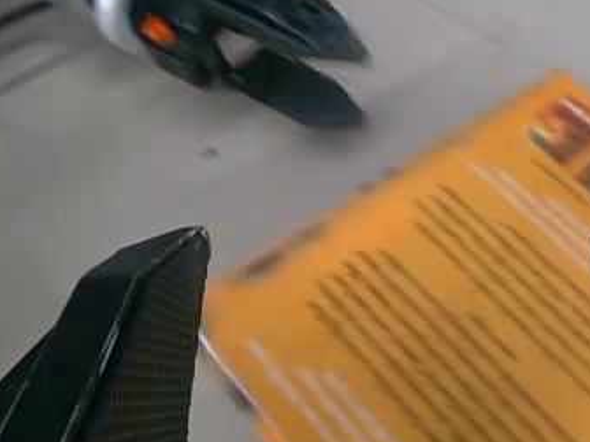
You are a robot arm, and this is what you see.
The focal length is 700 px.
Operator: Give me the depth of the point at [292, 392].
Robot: 26.1 cm
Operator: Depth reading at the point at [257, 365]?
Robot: 26.6 cm
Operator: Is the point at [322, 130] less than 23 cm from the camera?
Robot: no
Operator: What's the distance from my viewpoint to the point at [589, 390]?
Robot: 26.7 cm
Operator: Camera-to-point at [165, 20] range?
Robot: 32.2 cm
